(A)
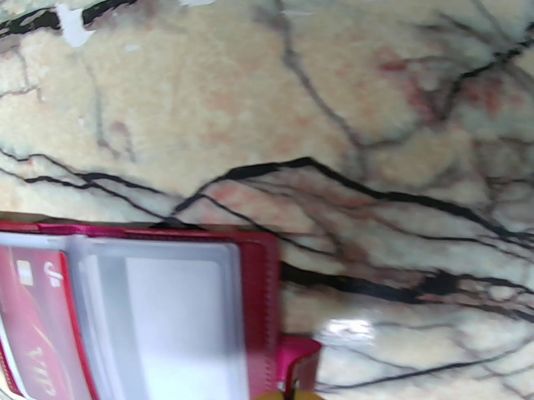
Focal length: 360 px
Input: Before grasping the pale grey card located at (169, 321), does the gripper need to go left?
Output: Yes.
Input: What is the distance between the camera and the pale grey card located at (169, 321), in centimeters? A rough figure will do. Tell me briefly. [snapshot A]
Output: About 12 cm.
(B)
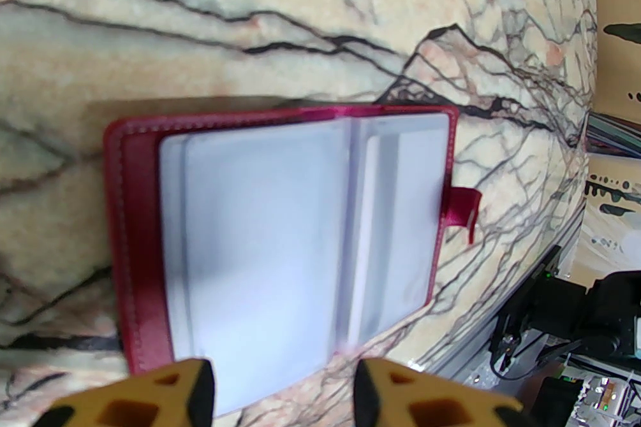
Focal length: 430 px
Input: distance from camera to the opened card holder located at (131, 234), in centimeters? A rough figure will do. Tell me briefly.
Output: Estimated at 10 cm.
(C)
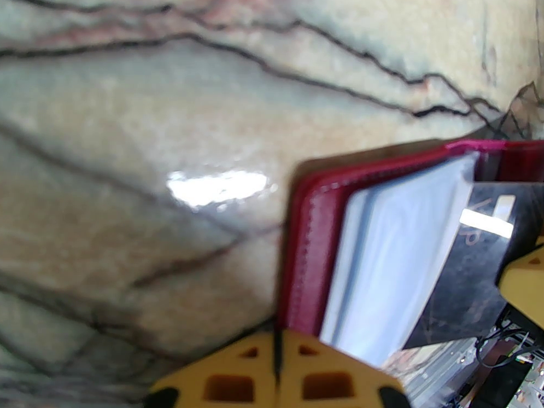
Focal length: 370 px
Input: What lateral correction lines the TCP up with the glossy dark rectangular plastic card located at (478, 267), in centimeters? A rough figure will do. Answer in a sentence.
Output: I'd say 8 cm to the right.
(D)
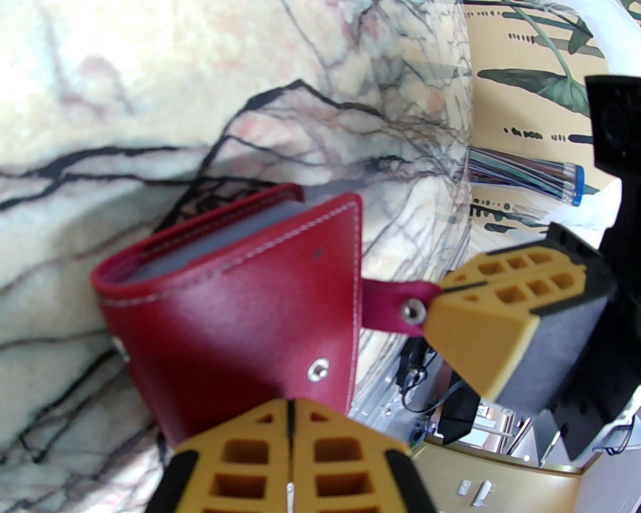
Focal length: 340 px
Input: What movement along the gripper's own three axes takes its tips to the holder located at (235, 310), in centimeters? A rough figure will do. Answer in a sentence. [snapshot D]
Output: The move is 1 cm to the left, 4 cm up and 1 cm back.
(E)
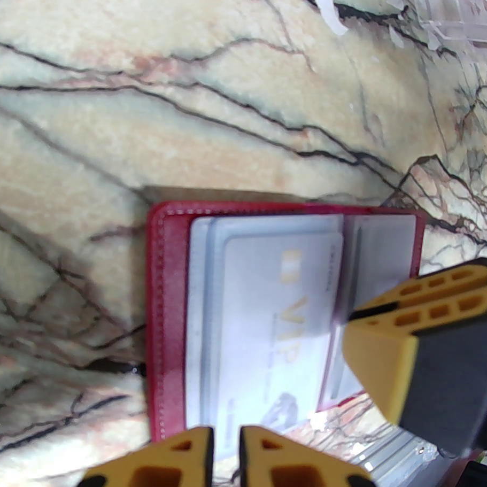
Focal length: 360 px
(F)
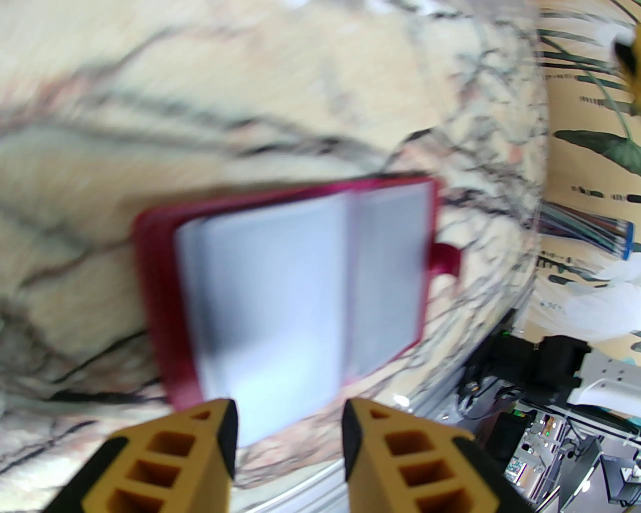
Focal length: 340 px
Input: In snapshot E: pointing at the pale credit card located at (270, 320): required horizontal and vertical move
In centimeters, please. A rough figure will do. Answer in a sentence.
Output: You'd go 2 cm to the right and 1 cm up.
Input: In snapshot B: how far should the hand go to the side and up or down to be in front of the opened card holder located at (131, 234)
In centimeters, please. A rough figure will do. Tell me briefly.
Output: Approximately 3 cm to the left and 2 cm up.
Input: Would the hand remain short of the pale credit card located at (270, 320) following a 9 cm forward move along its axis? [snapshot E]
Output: No.
